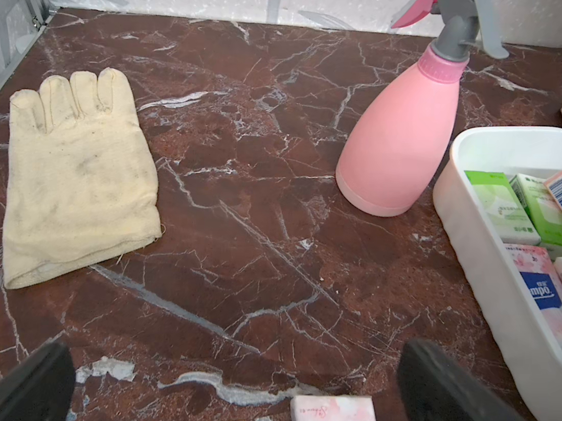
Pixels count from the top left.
In this view, is the beige glove located to the left of the fingertips?
=> yes
Out of the pink packet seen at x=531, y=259 and the pink spray bottle, which is farther from where the gripper's fingertips are?
=> pink packet
